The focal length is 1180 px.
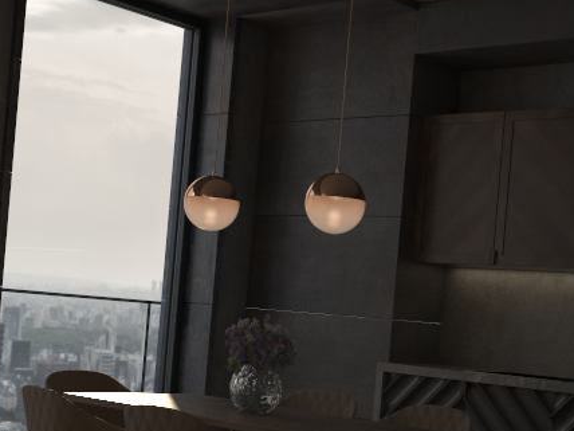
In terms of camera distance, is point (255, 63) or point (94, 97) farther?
point (255, 63)

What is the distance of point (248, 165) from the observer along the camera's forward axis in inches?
302

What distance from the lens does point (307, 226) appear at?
7.39 metres

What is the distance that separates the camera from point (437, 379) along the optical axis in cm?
650

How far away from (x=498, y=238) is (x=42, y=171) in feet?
8.55

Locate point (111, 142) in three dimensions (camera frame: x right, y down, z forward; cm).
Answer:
(-104, -43, 720)

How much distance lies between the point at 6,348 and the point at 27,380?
0.79 ft

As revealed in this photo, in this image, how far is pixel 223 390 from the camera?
7.51 m

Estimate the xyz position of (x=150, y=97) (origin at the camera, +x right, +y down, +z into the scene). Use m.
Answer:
(-0.84, -0.72, 7.42)

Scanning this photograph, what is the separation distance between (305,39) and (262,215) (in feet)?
3.74

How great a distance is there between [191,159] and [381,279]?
1.53m

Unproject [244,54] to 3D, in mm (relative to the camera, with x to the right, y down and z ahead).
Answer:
(-264, -1014, 7643)

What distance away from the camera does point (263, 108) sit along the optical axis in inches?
306

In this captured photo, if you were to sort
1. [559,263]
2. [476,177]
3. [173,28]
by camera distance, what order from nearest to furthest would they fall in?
[559,263]
[476,177]
[173,28]

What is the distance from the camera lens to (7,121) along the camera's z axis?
6.32 meters

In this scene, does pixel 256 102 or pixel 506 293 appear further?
pixel 256 102

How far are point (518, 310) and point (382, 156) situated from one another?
1209mm

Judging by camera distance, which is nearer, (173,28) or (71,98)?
(71,98)

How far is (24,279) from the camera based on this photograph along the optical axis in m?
6.74

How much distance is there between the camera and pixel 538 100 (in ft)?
22.8

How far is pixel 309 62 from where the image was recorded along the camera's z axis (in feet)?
24.7

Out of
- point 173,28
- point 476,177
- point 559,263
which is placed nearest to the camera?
point 559,263

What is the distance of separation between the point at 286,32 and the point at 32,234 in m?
2.13
